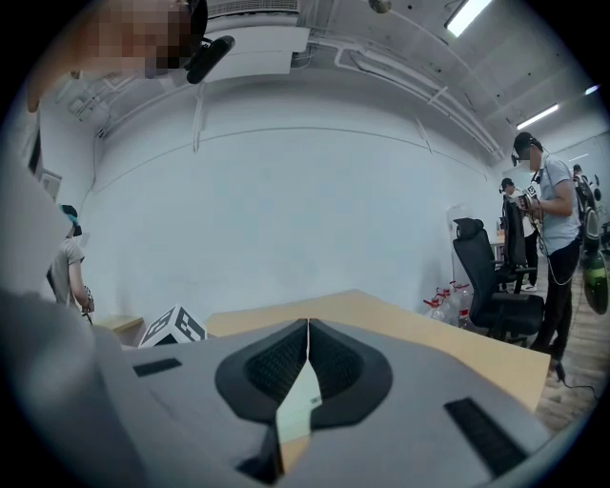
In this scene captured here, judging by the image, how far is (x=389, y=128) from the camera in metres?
1.25

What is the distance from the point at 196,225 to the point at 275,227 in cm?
59.4

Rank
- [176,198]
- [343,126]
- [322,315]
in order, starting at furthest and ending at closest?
1. [343,126]
2. [176,198]
3. [322,315]

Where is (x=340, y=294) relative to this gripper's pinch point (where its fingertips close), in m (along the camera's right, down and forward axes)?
(0.244, 0.266, 0.852)

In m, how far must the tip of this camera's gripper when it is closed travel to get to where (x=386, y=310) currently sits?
0.66

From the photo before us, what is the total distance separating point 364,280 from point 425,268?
28.75 inches

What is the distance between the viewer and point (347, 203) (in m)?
1.08

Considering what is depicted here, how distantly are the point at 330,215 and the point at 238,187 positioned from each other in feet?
2.35

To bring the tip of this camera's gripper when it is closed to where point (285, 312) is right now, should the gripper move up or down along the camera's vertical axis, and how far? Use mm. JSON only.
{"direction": "down", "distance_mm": 314}

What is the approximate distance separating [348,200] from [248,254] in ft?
2.79

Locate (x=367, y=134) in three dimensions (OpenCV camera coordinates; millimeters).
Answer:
(619, -1160, 1179)

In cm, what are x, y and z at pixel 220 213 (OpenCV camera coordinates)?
(-61.6, -25.8, 93.2)

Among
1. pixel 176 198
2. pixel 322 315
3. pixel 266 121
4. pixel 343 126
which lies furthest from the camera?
pixel 343 126

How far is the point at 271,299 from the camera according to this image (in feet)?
3.12

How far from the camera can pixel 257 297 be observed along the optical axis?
939 millimetres

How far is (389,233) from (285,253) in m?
0.88

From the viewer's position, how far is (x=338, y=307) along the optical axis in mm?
747

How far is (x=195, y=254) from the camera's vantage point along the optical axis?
0.89m

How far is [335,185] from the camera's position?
1.08 m

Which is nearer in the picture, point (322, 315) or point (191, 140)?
point (322, 315)

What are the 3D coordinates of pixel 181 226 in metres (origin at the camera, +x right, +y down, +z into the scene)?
(-0.938, -0.170, 0.880)

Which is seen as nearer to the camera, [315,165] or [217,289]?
[217,289]

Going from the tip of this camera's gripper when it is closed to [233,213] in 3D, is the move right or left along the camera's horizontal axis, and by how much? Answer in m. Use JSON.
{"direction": "left", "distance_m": 0.507}

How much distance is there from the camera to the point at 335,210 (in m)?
1.06

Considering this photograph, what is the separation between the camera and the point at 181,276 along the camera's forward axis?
859mm

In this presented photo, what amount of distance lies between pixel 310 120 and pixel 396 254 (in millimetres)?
1465

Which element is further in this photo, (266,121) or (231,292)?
(266,121)
